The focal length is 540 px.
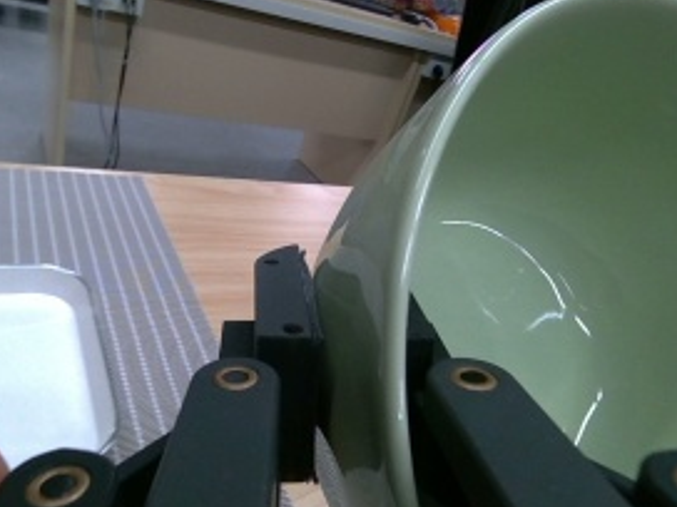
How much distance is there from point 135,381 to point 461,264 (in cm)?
21.9

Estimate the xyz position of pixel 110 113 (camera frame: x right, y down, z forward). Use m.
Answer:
(-0.678, -0.420, 1.538)

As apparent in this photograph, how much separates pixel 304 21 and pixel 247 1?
0.191m

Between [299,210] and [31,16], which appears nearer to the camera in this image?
[299,210]

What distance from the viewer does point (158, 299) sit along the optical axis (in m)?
0.353

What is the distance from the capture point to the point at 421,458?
0.219ft

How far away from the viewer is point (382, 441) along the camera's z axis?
6.6cm

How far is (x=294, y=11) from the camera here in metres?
1.600

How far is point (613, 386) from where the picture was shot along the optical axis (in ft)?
0.460

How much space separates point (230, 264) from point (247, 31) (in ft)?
4.416

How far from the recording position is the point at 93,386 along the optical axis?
0.879 ft

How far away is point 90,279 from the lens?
1.133ft

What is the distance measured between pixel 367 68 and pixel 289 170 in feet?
2.411

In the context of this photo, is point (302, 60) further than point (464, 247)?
Yes

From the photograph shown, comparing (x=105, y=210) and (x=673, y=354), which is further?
(x=105, y=210)

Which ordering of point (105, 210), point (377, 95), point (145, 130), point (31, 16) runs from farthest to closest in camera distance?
point (31, 16) → point (145, 130) → point (377, 95) → point (105, 210)

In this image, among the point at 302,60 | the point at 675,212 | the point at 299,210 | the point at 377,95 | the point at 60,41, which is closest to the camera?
the point at 675,212

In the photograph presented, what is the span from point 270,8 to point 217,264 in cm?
136.1

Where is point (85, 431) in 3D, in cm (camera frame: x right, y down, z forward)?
(-12.3, 8.7, 24.7)

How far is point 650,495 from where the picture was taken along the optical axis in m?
0.056

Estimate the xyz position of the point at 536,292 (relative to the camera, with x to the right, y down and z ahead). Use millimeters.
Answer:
(49, 10, 141)

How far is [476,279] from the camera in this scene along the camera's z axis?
0.448 ft

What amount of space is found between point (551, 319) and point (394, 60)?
1.853 meters
